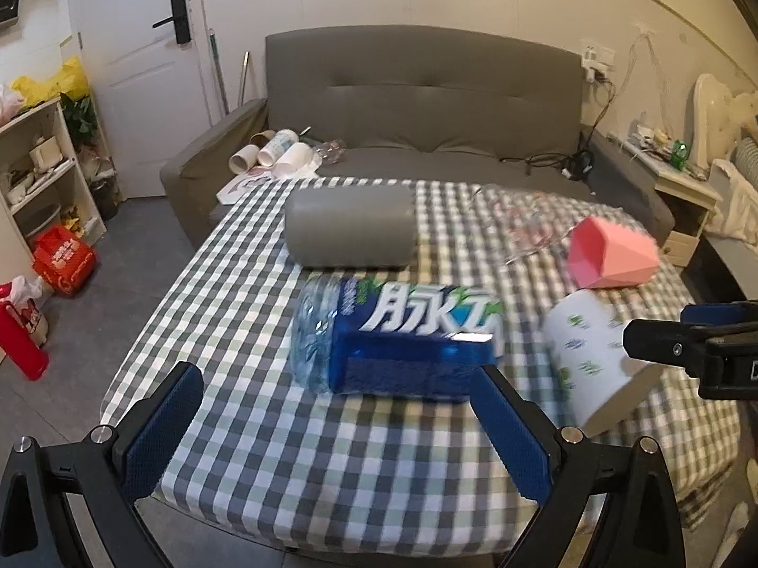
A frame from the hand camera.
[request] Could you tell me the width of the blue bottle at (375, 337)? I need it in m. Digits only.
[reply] 0.06
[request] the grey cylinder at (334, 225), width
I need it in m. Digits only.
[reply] 0.07
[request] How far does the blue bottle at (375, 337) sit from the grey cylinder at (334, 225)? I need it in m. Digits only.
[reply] 0.12
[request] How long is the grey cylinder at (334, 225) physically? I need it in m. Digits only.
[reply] 0.10
